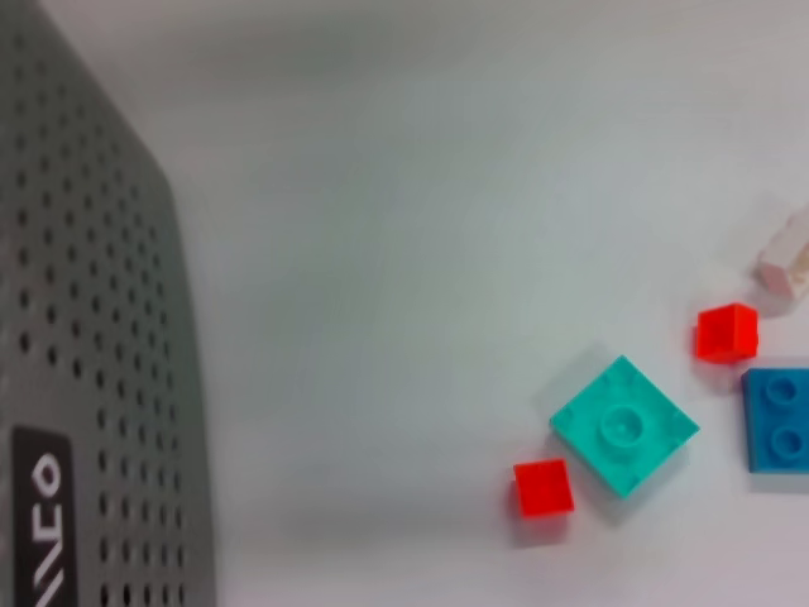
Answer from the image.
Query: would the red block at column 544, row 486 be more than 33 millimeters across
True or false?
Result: False.
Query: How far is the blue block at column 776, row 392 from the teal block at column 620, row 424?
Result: 47 millimeters.
